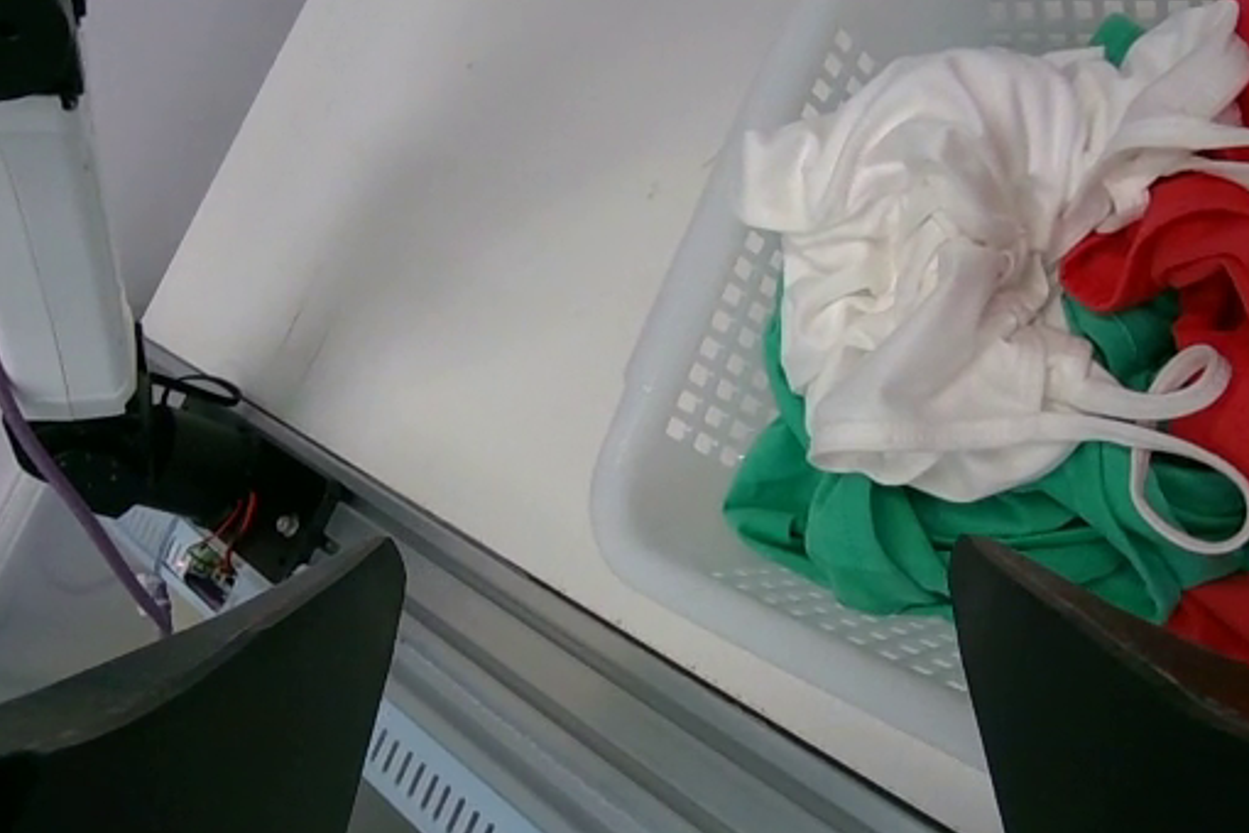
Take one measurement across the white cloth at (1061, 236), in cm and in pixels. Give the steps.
Physical size ~ 12.5 cm
Opposite edges: (1009, 489), (1100, 55)
Apparent size = sqrt((1100 - 1009)**2 + (489 - 55)**2) = 443 px
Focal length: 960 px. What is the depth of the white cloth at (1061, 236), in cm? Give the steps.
Distance = focal length * physical size / apparent size = 960 * 12.5 / 443 = 27.1 cm
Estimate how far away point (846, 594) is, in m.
0.301
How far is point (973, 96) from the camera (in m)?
0.258
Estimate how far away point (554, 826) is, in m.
0.412
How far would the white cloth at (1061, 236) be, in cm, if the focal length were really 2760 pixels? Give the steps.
Distance = focal length * physical size / apparent size = 2760 * 12.5 / 443 = 77.9 cm
